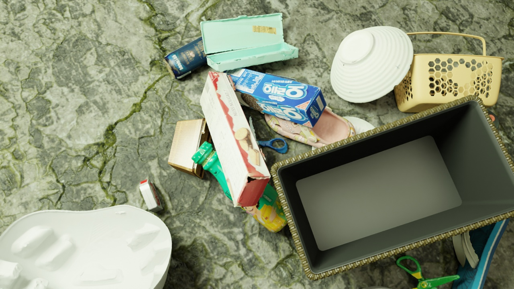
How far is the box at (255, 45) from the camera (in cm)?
76.3
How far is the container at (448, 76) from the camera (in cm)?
76.0
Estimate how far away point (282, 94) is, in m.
0.69
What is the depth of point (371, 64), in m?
0.70
